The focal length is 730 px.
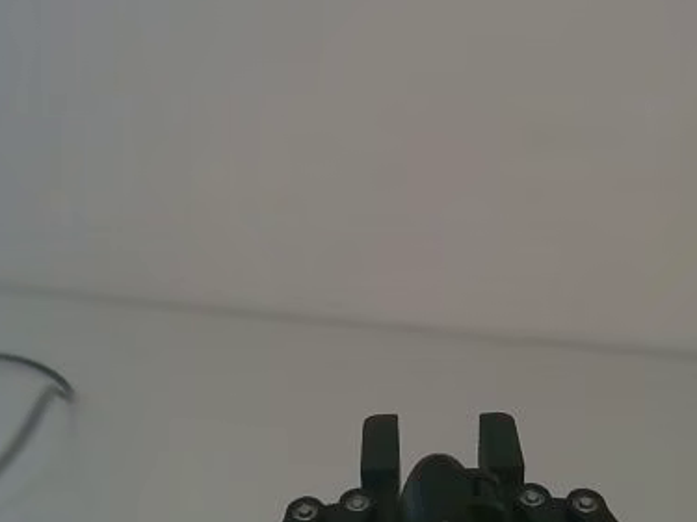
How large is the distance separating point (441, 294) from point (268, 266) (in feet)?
0.500

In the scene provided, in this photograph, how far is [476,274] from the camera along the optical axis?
57.7 centimetres

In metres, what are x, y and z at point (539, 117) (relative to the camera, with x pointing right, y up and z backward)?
(0.136, 0.101, -0.512)

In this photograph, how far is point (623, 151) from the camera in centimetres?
50.0

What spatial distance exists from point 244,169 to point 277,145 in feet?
0.123

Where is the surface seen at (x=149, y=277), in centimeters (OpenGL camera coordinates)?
(-17.7, -1.6, -67.4)

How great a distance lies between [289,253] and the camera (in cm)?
62.7

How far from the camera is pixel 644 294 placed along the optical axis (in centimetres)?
53.0

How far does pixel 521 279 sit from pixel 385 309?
0.380 ft

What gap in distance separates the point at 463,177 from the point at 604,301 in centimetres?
14.3

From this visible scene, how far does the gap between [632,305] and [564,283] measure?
0.177 ft

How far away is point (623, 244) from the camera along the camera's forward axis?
0.524m

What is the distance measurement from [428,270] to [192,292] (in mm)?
216

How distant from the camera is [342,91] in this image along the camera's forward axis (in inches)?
21.83

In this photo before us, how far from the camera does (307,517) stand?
142mm

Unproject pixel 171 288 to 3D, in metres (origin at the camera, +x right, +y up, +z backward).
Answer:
(-0.157, -0.026, -0.669)

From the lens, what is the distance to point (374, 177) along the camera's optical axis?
0.575 metres

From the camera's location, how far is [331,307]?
24.56 inches
